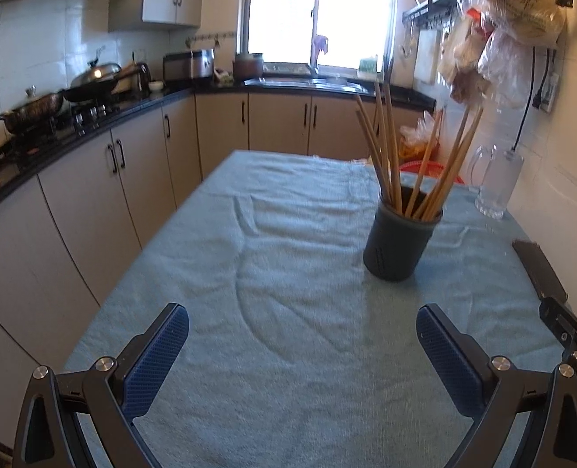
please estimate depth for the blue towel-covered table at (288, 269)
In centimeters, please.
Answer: Maybe 33.8 centimeters.
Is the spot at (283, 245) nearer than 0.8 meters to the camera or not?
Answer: yes
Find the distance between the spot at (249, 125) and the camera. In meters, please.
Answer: It's about 1.515 meters away.
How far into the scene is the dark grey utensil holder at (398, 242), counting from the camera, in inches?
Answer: Looks like 11.4 inches.
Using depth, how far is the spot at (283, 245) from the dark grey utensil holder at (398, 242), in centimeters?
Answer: Estimated: 15.6 centimeters.
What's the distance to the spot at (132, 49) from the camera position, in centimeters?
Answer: About 130.5 centimeters from the camera.
